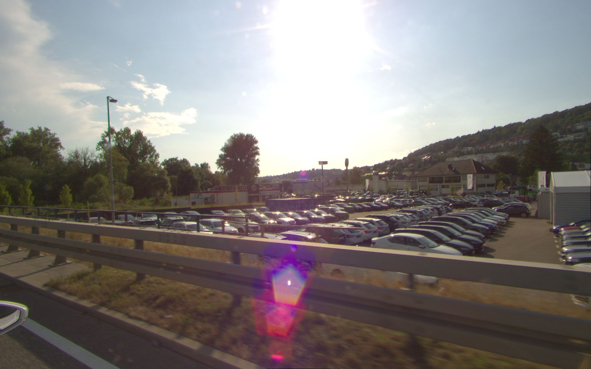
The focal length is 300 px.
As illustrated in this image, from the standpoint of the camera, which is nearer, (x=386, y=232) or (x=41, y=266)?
(x=41, y=266)

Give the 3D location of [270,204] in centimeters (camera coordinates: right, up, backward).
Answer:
(-387, -204, -4527)

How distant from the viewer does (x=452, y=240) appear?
696 inches

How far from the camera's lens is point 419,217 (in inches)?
1207

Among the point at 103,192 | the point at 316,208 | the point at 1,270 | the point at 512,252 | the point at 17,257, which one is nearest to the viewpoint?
the point at 1,270

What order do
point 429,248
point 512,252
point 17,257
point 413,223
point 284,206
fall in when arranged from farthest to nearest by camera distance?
point 284,206 → point 413,223 → point 512,252 → point 429,248 → point 17,257

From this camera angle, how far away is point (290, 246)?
48.8ft

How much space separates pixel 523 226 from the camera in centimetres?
3105

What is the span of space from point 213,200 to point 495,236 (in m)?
62.9

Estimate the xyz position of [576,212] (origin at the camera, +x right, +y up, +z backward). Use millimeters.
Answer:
(23951, -1848, -25734)

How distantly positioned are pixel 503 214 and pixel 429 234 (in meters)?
24.7

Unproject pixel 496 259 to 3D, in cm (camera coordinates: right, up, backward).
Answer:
(1134, -377, -1707)

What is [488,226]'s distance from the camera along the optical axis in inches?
1003

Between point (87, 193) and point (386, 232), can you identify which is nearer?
point (386, 232)

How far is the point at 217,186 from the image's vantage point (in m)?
78.7

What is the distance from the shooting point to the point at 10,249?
24.2 feet

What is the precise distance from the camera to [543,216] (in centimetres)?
3806

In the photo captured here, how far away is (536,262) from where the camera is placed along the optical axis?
16308mm

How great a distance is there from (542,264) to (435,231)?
5276 mm

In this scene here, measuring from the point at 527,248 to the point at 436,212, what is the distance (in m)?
14.8

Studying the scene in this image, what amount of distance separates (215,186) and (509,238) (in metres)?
67.6

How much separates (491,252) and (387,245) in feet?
25.9

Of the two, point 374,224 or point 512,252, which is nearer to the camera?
point 512,252
